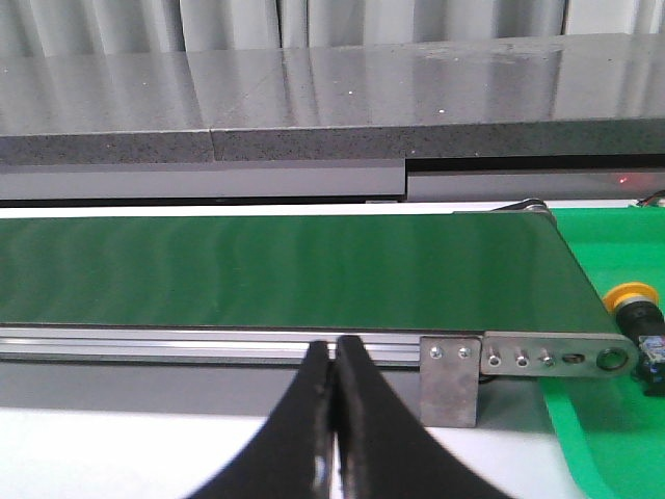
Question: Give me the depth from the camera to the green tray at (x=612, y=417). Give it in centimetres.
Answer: 31.1cm

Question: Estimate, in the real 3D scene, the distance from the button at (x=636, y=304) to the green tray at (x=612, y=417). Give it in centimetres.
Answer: 8.6cm

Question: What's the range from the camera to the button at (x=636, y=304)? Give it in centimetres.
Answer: 35.5cm

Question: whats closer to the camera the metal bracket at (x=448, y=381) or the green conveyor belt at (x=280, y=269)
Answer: The metal bracket

